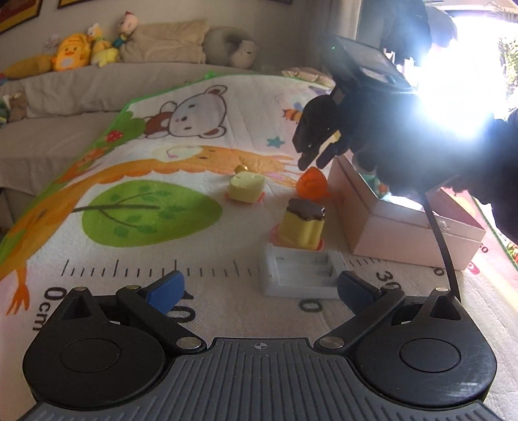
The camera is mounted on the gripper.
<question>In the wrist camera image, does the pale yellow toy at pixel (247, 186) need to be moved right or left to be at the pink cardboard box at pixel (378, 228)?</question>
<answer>right</answer>
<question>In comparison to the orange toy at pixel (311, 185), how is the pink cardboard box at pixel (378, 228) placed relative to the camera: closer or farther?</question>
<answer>closer</answer>
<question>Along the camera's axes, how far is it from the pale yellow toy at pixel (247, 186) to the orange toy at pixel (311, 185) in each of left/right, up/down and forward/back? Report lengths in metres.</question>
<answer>right: 0.089; up: 0.008; forward: 0.052</answer>
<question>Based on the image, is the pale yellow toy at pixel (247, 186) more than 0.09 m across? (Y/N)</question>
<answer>N</answer>
